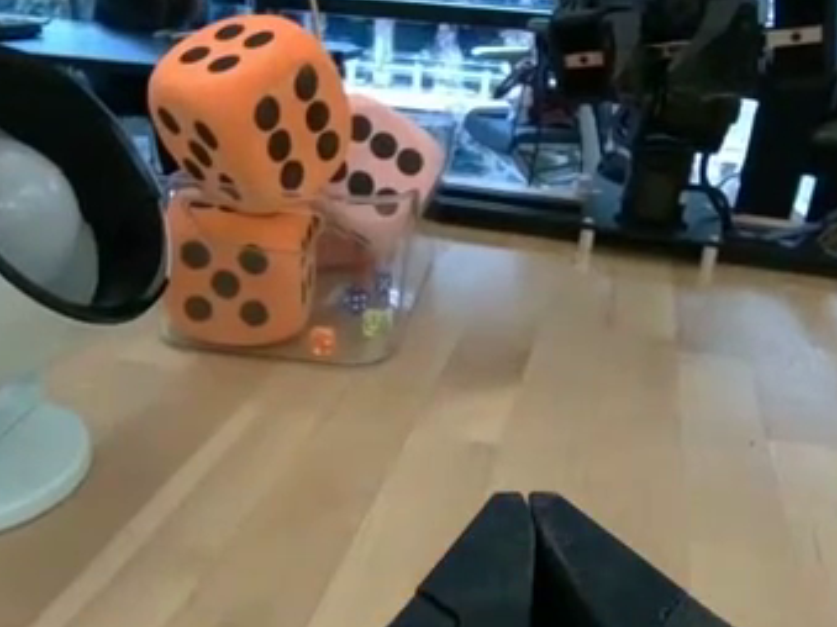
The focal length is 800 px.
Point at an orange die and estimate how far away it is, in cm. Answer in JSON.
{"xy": [250, 112], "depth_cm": 45.5}
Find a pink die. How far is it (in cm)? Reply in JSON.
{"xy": [393, 166], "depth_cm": 58.8}
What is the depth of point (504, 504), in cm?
10.0
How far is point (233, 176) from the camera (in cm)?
47.1
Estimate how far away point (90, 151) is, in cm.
33.9
